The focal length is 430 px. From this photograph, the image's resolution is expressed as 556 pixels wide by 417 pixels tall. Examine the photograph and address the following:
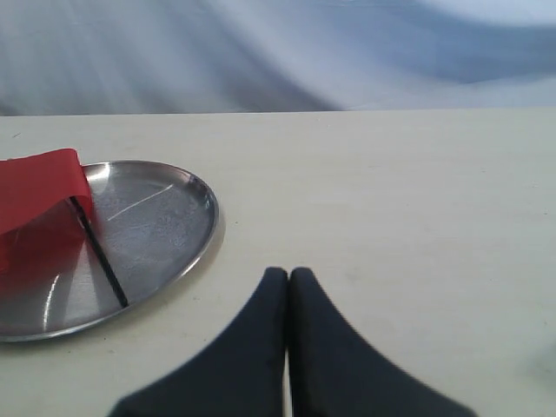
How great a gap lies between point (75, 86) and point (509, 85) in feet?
3.428

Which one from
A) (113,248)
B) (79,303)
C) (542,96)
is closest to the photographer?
(79,303)

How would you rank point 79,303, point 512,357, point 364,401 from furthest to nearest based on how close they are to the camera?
point 79,303
point 512,357
point 364,401

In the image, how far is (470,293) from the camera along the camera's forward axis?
35.2 centimetres

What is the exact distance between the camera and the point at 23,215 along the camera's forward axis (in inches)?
15.41

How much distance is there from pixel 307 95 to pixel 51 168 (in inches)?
27.91

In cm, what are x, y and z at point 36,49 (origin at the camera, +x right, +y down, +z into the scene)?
(-59.0, -34.9, 106.3)

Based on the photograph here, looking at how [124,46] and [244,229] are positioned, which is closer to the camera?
[244,229]

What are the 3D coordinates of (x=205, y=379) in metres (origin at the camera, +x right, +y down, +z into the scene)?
(-0.010, 0.027, 0.063)

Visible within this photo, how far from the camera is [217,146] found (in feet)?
1.941

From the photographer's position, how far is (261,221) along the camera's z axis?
443mm

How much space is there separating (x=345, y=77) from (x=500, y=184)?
0.614 meters

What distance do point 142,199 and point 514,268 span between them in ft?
1.228

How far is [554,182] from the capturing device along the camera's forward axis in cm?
48.5

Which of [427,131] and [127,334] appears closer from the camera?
[127,334]

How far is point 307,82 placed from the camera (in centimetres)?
104.3

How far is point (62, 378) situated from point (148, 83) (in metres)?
0.896

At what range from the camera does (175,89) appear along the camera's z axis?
108.6 centimetres

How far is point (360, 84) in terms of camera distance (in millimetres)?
1035

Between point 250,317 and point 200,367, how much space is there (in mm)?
21

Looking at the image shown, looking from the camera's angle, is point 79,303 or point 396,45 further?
point 396,45

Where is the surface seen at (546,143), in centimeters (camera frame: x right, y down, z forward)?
(35.0, -6.1, 56.0)

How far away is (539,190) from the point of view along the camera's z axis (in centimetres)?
47.1
